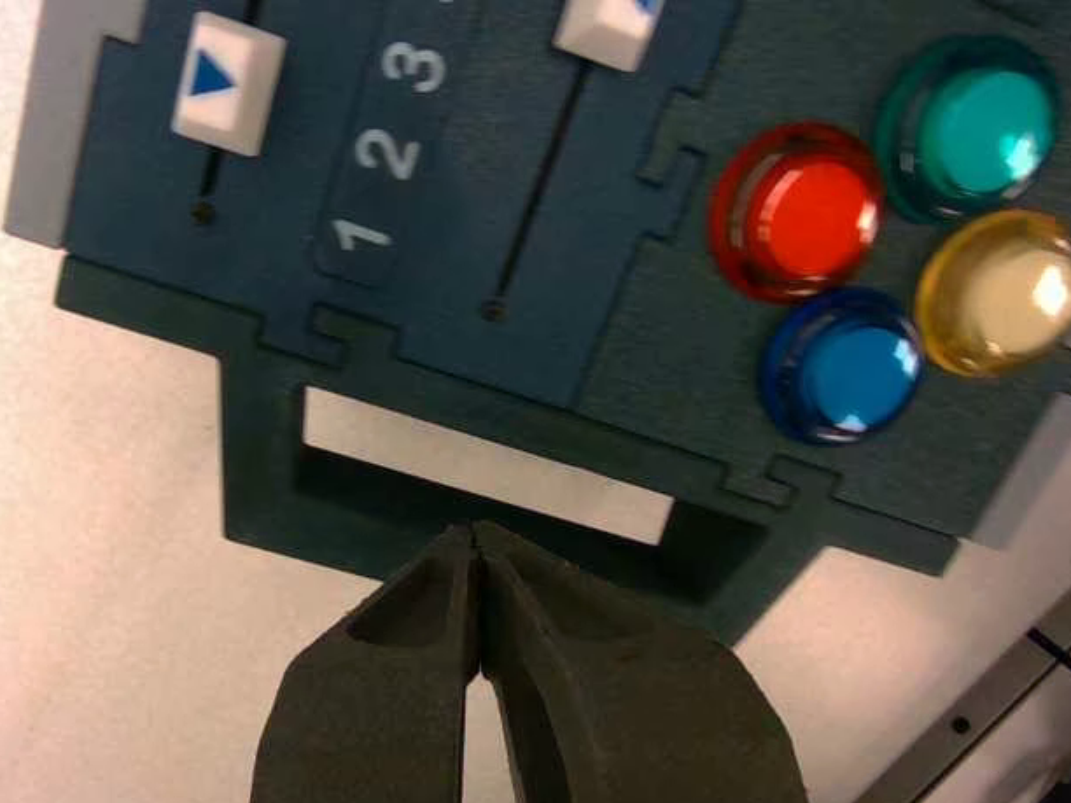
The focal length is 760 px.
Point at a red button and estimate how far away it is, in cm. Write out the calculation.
Location: (793, 214)
Endpoints: (786, 300), (803, 124)
Span in the image = sqrt((803 - 786)**2 + (300 - 124)**2) = 177 px
Actual span ~ 3.3 cm
Distance from the camera = focal length * actual span / span in the image = 760 * 3.3 / 177 = 14.2 cm
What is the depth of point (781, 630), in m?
0.283
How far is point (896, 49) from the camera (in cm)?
14.0
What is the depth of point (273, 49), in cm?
12.5
